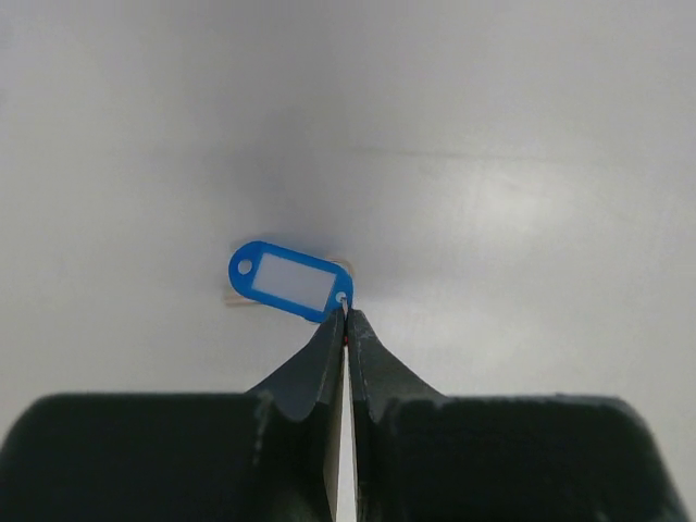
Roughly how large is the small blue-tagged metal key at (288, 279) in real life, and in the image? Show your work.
True span ≈ 4.9 cm
Edge pixels: (230, 259), (351, 302)
Span in the image = √((351 − 230)² + (302 − 259)²) = 128 px
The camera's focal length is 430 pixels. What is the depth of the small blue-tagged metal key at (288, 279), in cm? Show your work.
Distance = focal length × true span / span in the image = 430 × 4.9 / 128 = 16.5 cm
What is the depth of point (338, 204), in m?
0.159
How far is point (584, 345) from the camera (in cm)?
17.5
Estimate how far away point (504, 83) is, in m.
0.143
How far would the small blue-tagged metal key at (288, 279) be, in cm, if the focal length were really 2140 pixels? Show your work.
Distance = focal length × true span / span in the image = 2140 × 4.9 / 128 = 81.9 cm
